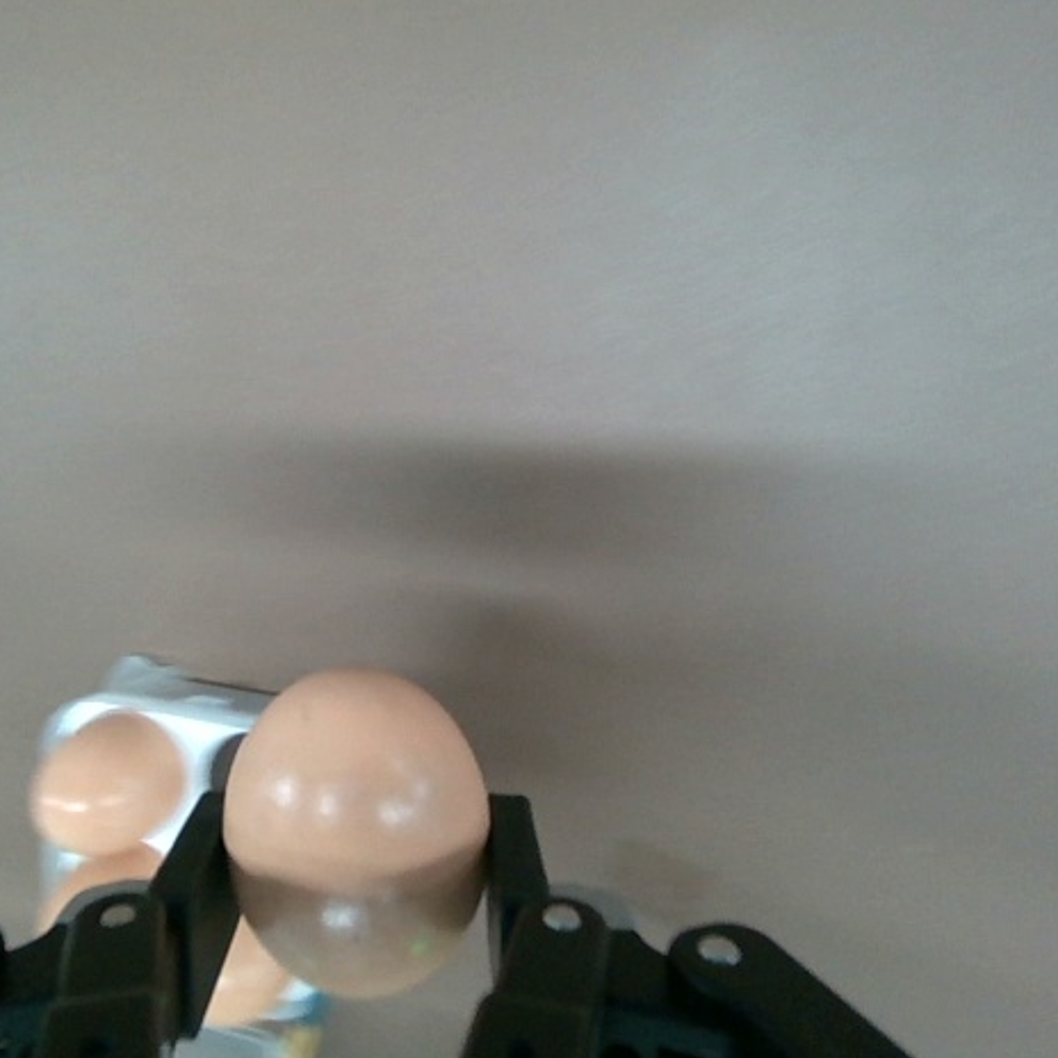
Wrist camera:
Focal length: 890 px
Report the depth value at the box at (199,735). (in centimetres) Digits only. 27.5
Can you estimate how wide the egg at (356,824) actually is, in centimetres? Digits only. 4.2
How far does the camera sit from the egg at (356,824), in centimetres? Digits only. 13.2
